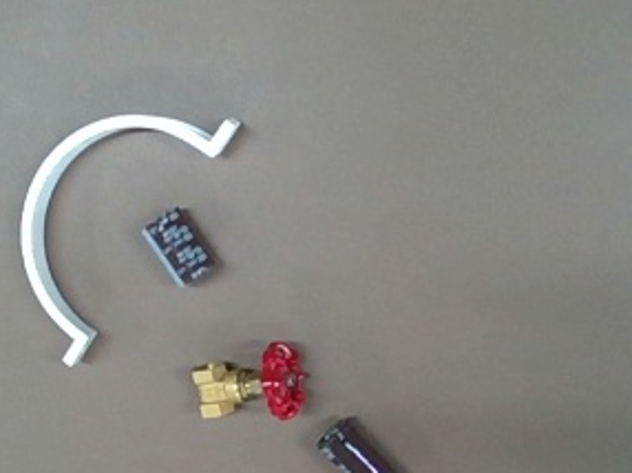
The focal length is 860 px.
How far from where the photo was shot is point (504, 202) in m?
0.578

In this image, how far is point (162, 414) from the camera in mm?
596

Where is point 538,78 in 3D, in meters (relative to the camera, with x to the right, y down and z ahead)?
(0.140, -0.099, 0.573)

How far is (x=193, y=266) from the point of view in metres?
0.566

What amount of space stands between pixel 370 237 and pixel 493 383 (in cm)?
13.1

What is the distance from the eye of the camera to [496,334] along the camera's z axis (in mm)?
583

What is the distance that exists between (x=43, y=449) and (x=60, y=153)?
0.703 ft

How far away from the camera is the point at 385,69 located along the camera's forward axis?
0.576 meters

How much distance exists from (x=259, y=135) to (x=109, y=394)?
210mm

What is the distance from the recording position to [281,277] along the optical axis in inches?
23.08

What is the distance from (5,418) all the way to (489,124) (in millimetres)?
395

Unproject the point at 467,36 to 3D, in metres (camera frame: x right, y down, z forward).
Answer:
(0.095, -0.125, 0.573)

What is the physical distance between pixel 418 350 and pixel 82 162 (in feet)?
0.862

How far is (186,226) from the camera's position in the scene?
0.568 metres

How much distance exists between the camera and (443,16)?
572 millimetres

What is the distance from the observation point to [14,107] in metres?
0.587

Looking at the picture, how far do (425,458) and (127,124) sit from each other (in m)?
0.304

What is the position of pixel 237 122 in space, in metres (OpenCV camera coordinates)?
(-0.052, -0.073, 0.570)
